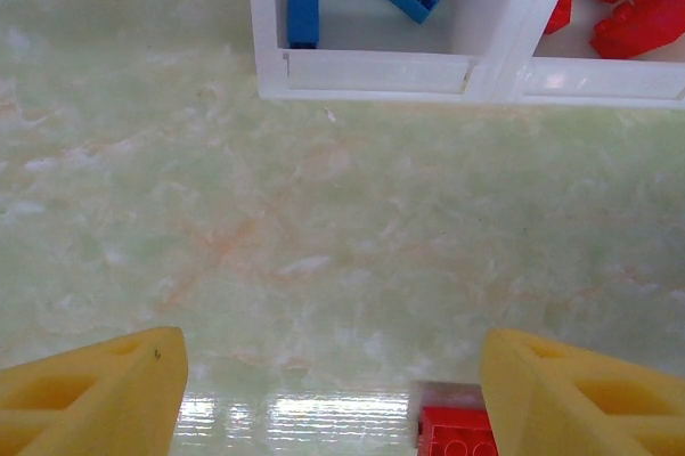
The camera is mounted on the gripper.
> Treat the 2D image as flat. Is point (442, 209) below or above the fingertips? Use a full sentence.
Point (442, 209) appears above the fingertips in the 2D image.
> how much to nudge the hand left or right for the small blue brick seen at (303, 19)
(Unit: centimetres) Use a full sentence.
For the fingers to line up with the small blue brick seen at (303, 19), the hand should shift 1.7 centimetres to the left.
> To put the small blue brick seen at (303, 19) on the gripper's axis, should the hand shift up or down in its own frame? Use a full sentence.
For pointing at the small blue brick seen at (303, 19), the required vertical shift in the gripper's frame is up.
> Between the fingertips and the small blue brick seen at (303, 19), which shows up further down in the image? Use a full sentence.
The fingertips are further down in the image.
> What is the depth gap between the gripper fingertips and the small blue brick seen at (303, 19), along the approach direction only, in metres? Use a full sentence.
Measured along the approach axis, the fingertips are short of the small blue brick seen at (303, 19) by 0.168 metres.
